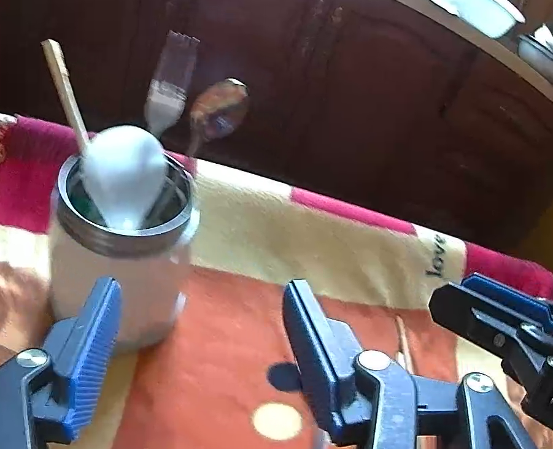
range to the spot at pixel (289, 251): 365 millimeters
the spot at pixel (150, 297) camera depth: 220 millimeters
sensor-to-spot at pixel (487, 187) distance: 1134 millimeters
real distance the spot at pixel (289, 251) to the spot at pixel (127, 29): 816 millimeters
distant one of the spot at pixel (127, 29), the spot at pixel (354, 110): the spot at pixel (354, 110)
